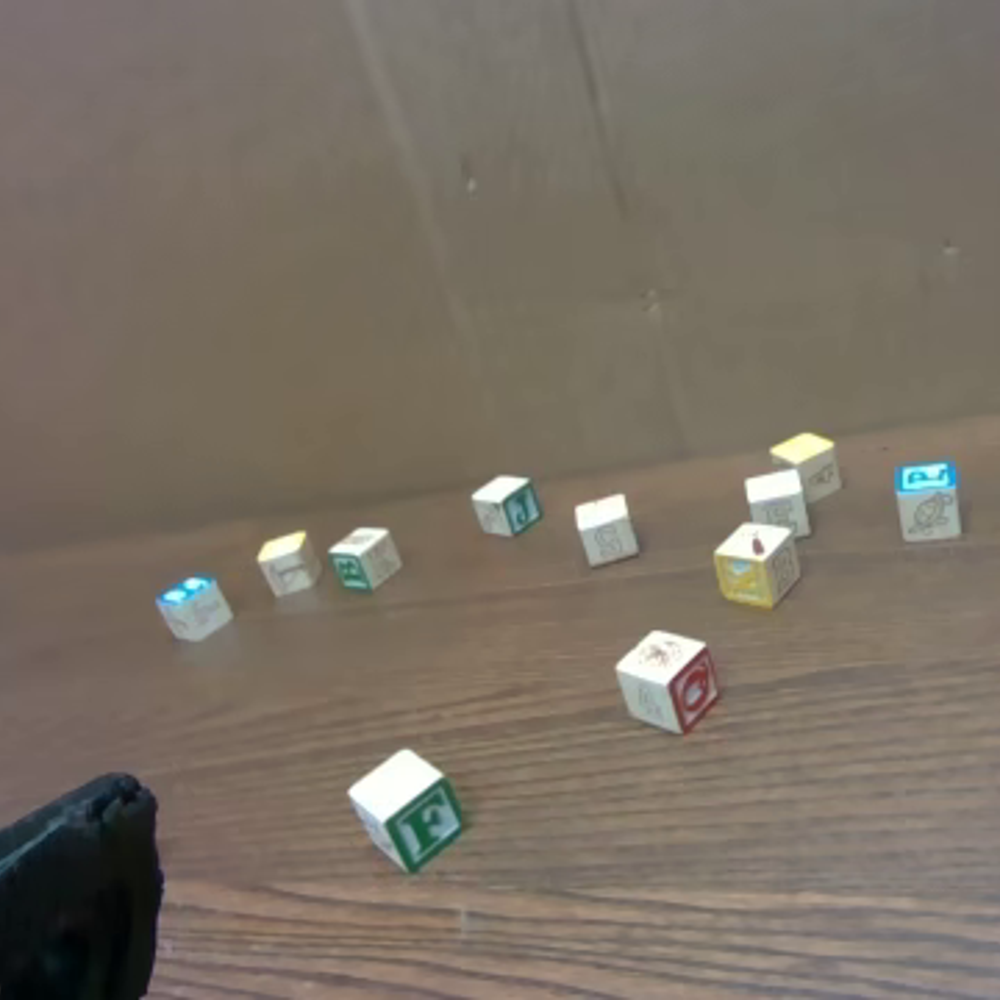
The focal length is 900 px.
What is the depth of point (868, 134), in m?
0.520
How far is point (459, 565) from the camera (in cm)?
59.1
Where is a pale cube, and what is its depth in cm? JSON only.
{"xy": [406, 804], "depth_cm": 34.8}
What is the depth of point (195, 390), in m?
0.745
